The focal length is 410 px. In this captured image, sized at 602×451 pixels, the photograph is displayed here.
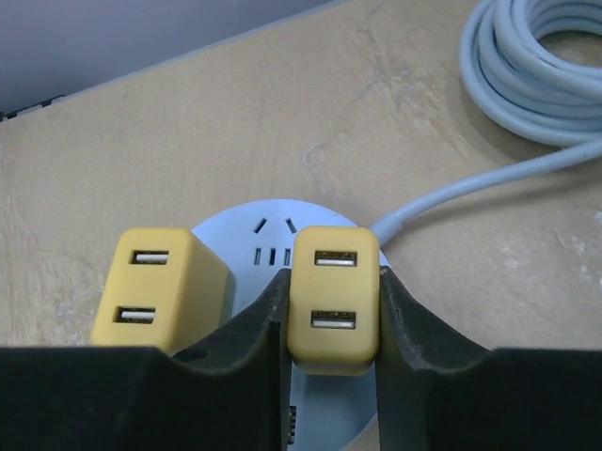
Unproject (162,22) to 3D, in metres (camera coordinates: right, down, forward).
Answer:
(-0.100, -0.147, 0.306)

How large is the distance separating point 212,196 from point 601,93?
0.626ft

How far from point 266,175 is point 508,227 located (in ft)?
0.42

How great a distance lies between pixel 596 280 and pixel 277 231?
5.44 inches

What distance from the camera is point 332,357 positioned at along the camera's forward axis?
10.6 centimetres

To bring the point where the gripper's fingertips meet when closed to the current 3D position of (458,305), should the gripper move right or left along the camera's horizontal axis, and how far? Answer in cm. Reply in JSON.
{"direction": "right", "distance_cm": 5.7}

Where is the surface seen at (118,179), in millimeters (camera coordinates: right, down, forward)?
(-110, -28, 258)

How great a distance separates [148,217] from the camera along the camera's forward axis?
0.24m

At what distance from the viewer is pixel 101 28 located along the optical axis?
304 mm

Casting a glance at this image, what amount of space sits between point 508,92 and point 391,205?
7.3cm

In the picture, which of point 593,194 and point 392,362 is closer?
point 392,362

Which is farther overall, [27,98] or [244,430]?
[27,98]

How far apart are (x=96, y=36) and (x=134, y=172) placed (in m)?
0.12

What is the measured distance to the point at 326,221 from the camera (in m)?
0.17

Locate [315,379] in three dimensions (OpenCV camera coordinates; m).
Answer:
(0.005, 0.054, 0.141)

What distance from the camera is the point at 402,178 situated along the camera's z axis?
206mm

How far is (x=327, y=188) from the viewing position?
8.48 inches

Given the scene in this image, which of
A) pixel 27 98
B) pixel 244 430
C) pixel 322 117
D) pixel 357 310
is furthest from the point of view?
pixel 27 98

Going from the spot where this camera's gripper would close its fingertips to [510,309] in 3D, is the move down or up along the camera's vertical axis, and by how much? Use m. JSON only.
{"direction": "down", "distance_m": 0.019}

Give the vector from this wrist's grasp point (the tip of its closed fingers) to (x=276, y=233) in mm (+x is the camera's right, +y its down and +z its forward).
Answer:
(-23, -14, 27)

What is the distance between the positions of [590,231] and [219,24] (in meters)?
0.28

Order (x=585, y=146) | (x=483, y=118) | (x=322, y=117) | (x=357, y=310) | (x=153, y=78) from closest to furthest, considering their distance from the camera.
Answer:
(x=357, y=310), (x=585, y=146), (x=483, y=118), (x=322, y=117), (x=153, y=78)

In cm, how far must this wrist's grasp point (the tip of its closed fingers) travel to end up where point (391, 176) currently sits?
8.1

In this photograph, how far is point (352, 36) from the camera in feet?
0.83

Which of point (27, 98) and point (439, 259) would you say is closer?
point (439, 259)

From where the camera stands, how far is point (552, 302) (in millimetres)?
164

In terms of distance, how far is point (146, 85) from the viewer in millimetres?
286
